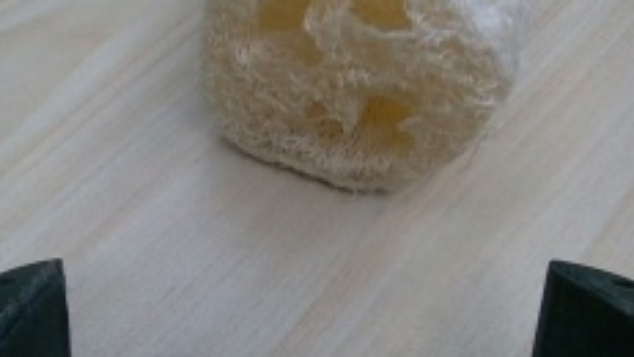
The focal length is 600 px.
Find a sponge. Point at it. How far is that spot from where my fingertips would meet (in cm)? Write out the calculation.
Where the fingertips would meet: at (300, 295), depth ≈ 11.4 cm
Sponge: at (366, 50), depth ≈ 10.6 cm
Ahead = object depth - fingertip depth = 10.6 - 11.4 = -0.8 cm
Right of the fingertips ≈ 1.1 cm
Down from the fingertips ≈ -4.4 cm
Straight-line distance = sqrt(ahead^2 + right^2 + down^2) = sqrt((-0.8)^2 + 1.1^2 + (-4.4)^2) = 4.6 cm
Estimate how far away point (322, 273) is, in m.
0.13
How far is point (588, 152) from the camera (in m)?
0.15
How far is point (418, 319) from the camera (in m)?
0.13
